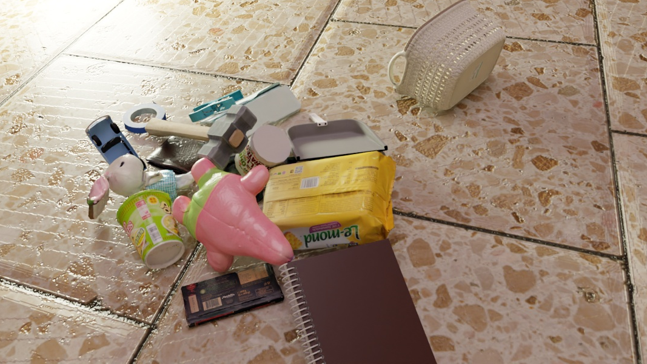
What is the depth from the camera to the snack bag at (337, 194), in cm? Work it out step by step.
Edge pixels: (262, 210), (392, 192)
True size across the view ≈ 21.8 cm
Size in pixels = √((392 − 262)² + (210 − 192)²) = 131 px
Focal length ≈ 560 px
Distance from the camera = focal length × true size / size in pixels = 560 × 21.8 / 131 = 93.2 cm
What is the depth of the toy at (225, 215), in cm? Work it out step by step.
Edge pixels: (195, 162), (291, 260)
True size across the view ≈ 21.9 cm
Size in pixels = √((291 − 195)² + (260 − 162)²) = 137 px
Distance from the camera = focal length × true size / size in pixels = 560 × 21.9 / 137 = 89.5 cm
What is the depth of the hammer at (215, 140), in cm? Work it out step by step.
Edge pixels: (149, 134), (256, 117)
True size across the view ≈ 21.2 cm
Size in pixels = √((256 − 149)² + (134 − 117)²) = 108 px
Distance from the camera = focal length × true size / size in pixels = 560 × 21.2 / 108 = 109.9 cm
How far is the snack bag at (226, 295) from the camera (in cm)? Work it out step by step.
Edge pixels: (184, 307), (277, 281)
True size across the view ≈ 15.2 cm
Size in pixels = √((277 − 184)² + (307 − 281)²) = 97 px
Distance from the camera = focal length × true size / size in pixels = 560 × 15.2 / 97 = 87.8 cm
